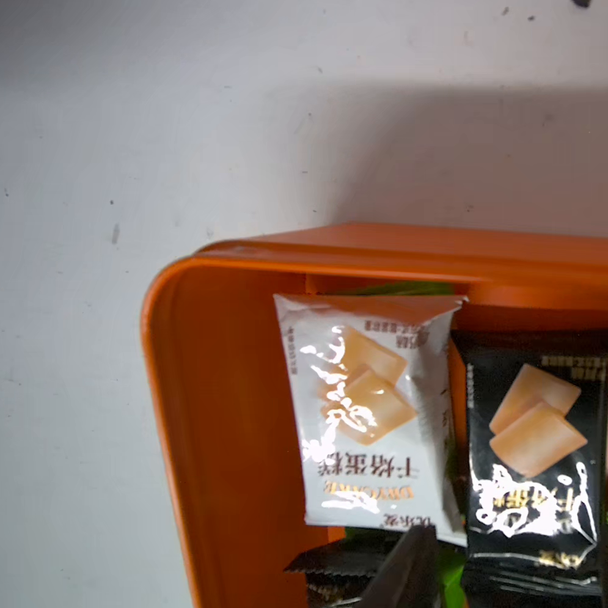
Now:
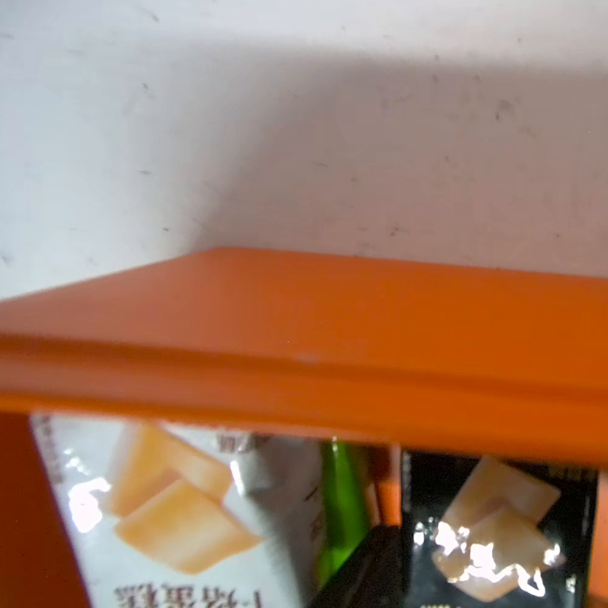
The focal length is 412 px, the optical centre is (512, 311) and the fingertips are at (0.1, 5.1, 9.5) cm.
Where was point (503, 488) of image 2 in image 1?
[539, 388]
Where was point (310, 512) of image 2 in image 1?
[443, 405]
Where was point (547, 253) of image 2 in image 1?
[578, 222]
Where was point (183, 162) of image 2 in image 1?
[328, 165]
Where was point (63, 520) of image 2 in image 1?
[293, 402]
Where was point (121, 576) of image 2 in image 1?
[321, 444]
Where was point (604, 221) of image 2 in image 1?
out of view
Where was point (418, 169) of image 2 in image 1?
[487, 164]
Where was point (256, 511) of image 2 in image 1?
[416, 391]
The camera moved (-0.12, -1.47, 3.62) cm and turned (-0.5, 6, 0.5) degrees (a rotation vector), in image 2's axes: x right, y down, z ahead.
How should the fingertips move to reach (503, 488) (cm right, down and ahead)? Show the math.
Same point in image 1: (539, 388)
Lens distortion: small
With the camera's turn undone = (539, 388) rotated by (0.5, -6, -0.5) degrees = (496, 384)
Parallax in y = 384 - 488 = -104 px
Pixels from centre = 384 - 311 = 73 px
Depth = (focal length · move down - pixels from centre · move ahead) / parallax = (412 · (-1.47) - 73 · 3.62) / (-104) = (-605.64 - 264.26) / (-104) = -869.9 / (-104) = 8.4 cm
Right of the camera ≈ -0.2 cm
Down from the camera ≈ 3.3 cm
From the fingertips = (right, down, depth) - fingertips = (-0.2, 3.3, 8.4) - (0.1, 5.1, 9.5) = (-0.3, -1.8, -1.1) cm
Would closing now pinch that exact spot? no
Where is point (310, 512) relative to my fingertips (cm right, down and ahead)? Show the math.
Same point in image 1: (443, 405)
Lens distortion: small
With the camera's turn undone = (443, 405) rotated by (0.5, -6, -0.5) degrees = (399, 404)
Parallax in y = 404 - 512 = -108 px
Pixels from centre = 404 - 311 = 93 px
Depth = (focal length · move down - pixels from centre · move ahead) / parallax = (412 · (-1.47) - 93 · 3.62) / (-108) = (-605.64 - 336.66) / (-108) = -942.3 / (-108) = 8.7 cm
Right of the camera ≈ -4.3 cm
Down from the camera ≈ 4.0 cm
From the fingertips = (right, down, depth) - fingertips = (-4.3, 4.0, 8.7) - (0.1, 5.1, 9.5) = (-4.4, -1.1, -0.8) cm
Would closing now pinch that exact spot? maybe
